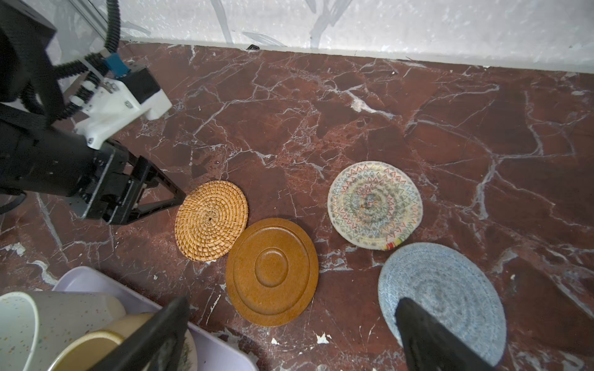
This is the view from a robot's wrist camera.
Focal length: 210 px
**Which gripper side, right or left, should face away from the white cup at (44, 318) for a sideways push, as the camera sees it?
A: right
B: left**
A: right

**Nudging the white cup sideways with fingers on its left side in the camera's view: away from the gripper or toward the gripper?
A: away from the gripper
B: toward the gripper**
B: toward the gripper

